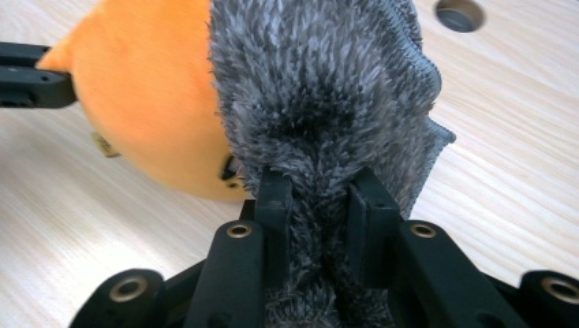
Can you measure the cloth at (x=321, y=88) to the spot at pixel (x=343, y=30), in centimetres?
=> approx. 1.7 centimetres
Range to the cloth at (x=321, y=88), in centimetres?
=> approx. 8.3 centimetres
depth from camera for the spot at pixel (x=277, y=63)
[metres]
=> approx. 0.082 metres
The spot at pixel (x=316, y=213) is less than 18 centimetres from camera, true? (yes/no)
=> yes
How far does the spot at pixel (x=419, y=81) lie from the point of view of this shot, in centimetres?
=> approx. 10.0 centimetres
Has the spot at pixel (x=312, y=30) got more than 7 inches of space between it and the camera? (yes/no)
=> no
